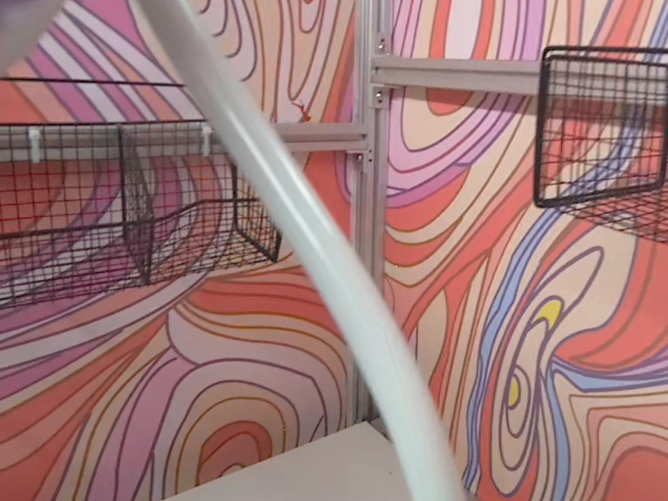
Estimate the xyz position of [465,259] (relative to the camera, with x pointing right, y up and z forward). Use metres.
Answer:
(0.162, -0.010, 0.682)

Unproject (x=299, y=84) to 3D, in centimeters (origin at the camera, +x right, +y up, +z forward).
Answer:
(-3.7, 19.3, 73.2)

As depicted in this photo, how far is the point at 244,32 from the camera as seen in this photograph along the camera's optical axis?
27.02 inches

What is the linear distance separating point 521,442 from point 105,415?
463mm

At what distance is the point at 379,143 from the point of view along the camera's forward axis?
775 millimetres

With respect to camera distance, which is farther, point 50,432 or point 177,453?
point 177,453

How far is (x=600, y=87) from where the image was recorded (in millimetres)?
468

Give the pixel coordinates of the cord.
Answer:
[267,146]

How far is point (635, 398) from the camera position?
502mm

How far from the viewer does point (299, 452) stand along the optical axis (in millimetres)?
767

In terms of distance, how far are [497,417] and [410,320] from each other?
0.178 metres

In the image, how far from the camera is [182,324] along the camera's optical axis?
0.737 metres

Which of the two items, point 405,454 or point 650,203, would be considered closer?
point 405,454

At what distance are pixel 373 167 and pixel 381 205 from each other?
51mm

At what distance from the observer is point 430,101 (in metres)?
0.696

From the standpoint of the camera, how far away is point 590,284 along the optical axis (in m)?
0.534

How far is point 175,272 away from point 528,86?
1.428ft
